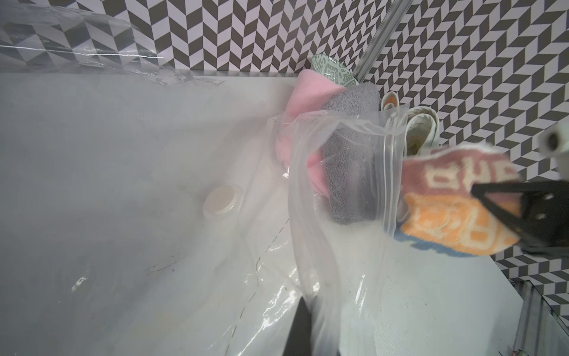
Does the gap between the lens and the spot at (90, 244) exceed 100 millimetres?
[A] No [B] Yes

B

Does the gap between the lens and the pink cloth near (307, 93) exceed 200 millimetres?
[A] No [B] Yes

B

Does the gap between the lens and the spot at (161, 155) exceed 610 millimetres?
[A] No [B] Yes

A

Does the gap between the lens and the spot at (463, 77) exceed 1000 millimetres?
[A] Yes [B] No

B

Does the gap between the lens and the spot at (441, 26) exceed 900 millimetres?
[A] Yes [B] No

B

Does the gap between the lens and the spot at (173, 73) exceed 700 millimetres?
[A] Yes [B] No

B

